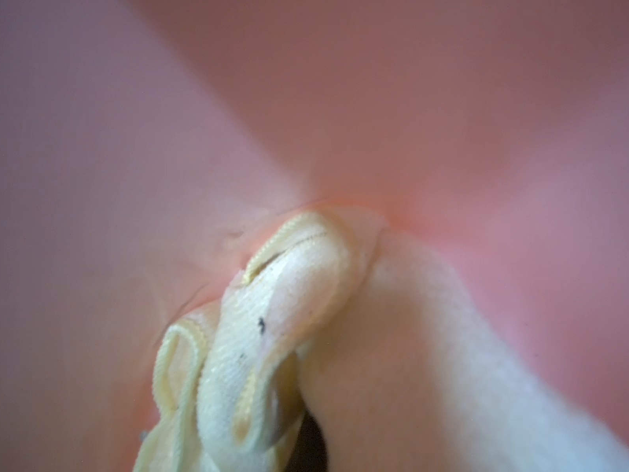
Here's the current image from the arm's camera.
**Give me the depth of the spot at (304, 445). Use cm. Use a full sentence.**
The distance from the camera to the spot at (304, 445) comes out to 6.7 cm.

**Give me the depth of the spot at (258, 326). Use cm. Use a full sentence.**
The distance from the camera to the spot at (258, 326) comes out to 9.1 cm.

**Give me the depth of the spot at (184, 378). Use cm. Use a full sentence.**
The distance from the camera to the spot at (184, 378) comes out to 10.3 cm.

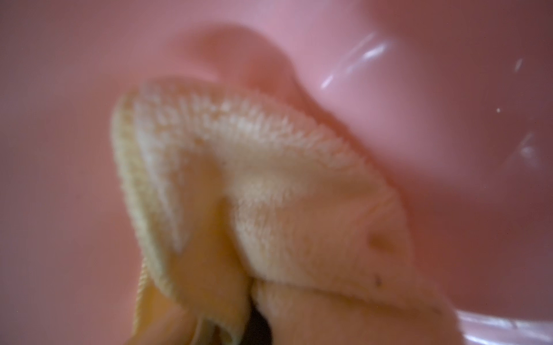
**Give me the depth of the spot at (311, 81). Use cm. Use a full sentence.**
The distance from the camera to the spot at (311, 81) comes out to 6.3 cm.

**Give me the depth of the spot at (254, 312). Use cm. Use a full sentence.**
The distance from the camera to the spot at (254, 312) comes out to 7.4 cm.

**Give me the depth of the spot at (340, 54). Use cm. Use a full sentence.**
The distance from the camera to the spot at (340, 54) comes out to 5.8 cm.

